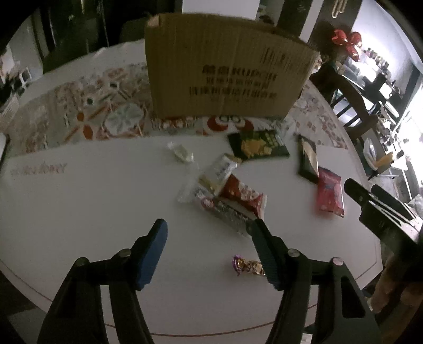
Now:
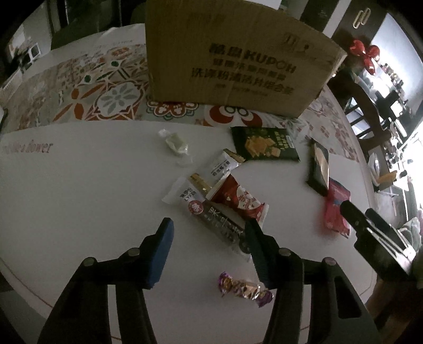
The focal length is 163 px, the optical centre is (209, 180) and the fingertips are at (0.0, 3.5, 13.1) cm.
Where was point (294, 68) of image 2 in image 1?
[275, 77]
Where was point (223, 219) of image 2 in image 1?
[230, 209]
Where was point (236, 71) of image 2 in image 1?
[226, 86]
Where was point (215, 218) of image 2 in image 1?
[223, 209]
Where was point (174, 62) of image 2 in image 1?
[173, 84]
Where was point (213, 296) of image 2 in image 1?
[230, 276]
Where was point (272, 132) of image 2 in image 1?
[263, 134]
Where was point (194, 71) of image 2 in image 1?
[191, 89]
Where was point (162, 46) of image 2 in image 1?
[162, 72]
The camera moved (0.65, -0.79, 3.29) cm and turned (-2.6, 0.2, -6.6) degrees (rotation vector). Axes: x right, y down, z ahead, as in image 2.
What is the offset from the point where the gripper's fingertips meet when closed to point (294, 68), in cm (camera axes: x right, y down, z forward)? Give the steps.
Match in image 1: (275, 77)
Lens distortion: too large to triangulate
Depth ≈ 13.8 cm
Right of the camera ≈ 9.9 cm
Down from the camera ≈ -13.0 cm
Offset = (right, down, depth) − fingertips = (9.9, -13.0, 13.8) − (0.0, 3.5, 13.1) = (9.9, -16.5, 0.7) cm
Between the fingers? no
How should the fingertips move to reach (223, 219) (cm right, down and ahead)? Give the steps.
Match in image 1: (230, 209)
Lens distortion: small
With the camera's turn undone = (230, 209) rotated by (2.6, -0.2, 6.6) degrees = (226, 204)
Disparity in y = 204 − 219 = -15 px
Pixels from centre = 204 − 180 = 24 px
Depth = (focal length × move down − pixels from centre × move ahead) / disparity = (163 × (-0.79) − 24 × 3.29) / (-15) = (-128.77 − 78.96) / (-15) = -207.73 / (-15) = 13.8 cm
Right of the camera = (x − centre x) × depth / focal length = (223 − 209) × 13.8 / 163 = 1.2 cm
Down from the camera = (y − centre y) × depth / focal length = (219 − 180) × 13.8 / 163 = 3.3 cm
Offset = (right, down, depth) − fingertips = (1.2, 3.3, 13.8) − (0.0, 3.5, 13.1) = (1.2, -0.2, 0.7) cm
Between the fingers? maybe
